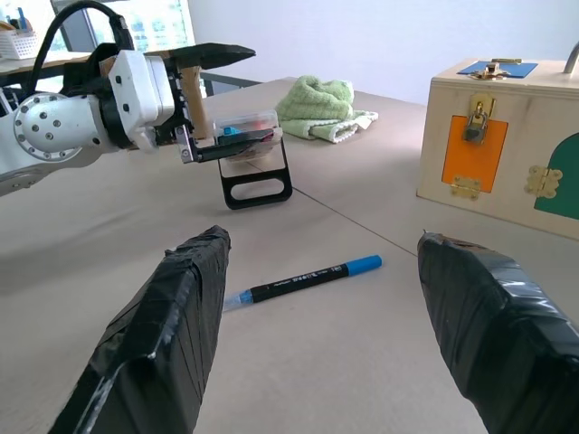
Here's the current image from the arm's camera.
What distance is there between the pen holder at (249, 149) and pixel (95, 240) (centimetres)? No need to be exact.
19 centimetres
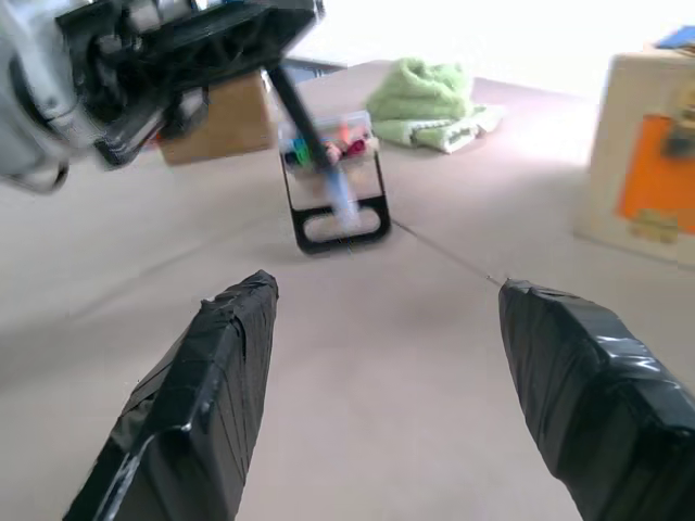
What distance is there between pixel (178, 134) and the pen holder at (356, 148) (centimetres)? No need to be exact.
16 centimetres
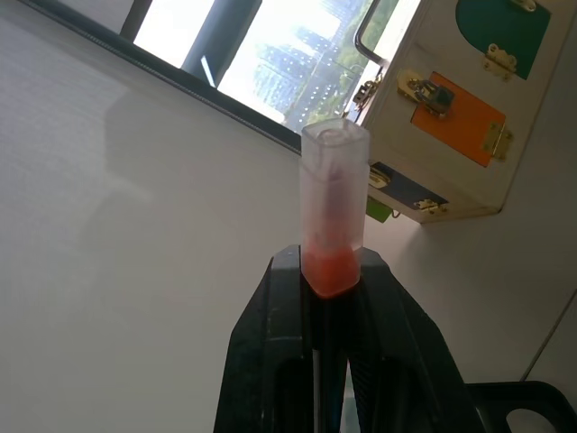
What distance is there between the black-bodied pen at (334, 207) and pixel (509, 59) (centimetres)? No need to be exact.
28 centimetres
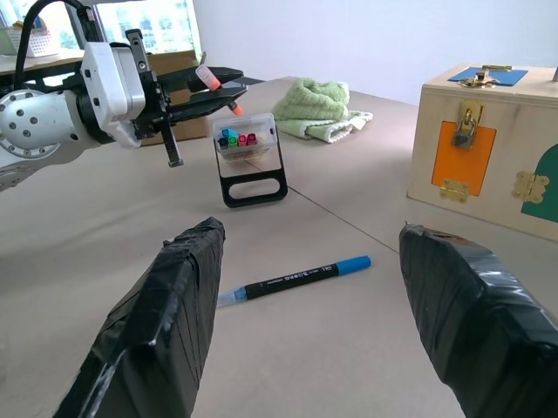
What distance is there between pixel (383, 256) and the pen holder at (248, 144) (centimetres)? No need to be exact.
19 centimetres
